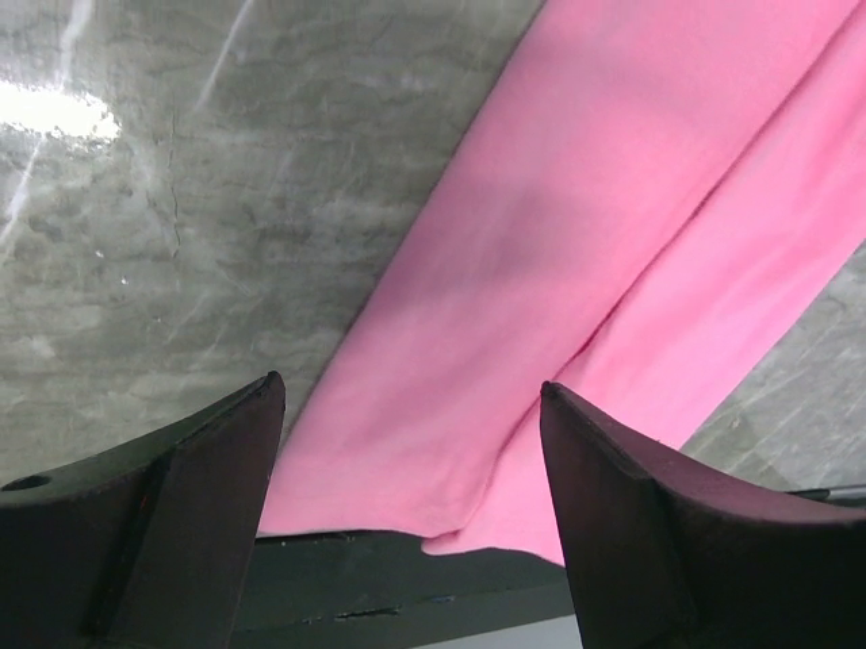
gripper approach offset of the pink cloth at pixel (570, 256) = 8 centimeters
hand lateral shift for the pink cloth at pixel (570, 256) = 6 centimeters right
